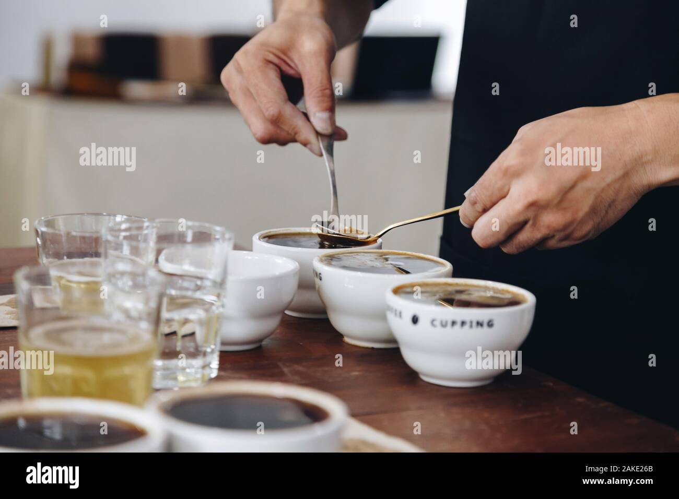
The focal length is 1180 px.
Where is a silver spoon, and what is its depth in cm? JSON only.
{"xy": [333, 185], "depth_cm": 96.3}
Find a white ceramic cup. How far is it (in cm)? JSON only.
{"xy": [253, 436], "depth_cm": 52.1}
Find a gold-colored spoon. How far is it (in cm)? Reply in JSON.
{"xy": [365, 236], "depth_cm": 89.7}
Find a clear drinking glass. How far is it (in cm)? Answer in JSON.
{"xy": [190, 300], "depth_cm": 70.5}
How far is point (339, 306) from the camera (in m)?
0.764
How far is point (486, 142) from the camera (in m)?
1.057
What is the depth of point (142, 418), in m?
0.530
